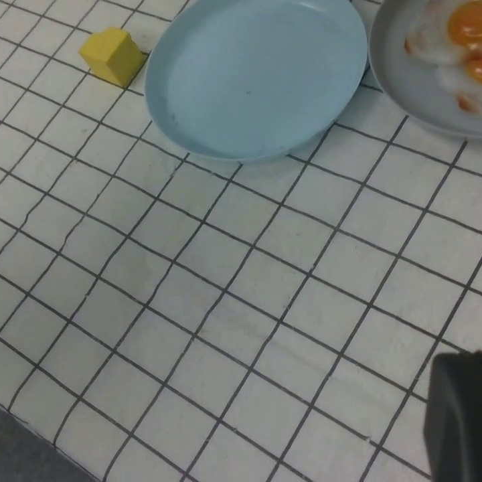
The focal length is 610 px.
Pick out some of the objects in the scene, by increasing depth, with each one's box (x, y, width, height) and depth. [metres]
- light blue plate: [145, 0, 223, 162]; 0.514 m
- yellow cube: [79, 27, 66, 61]; 0.523 m

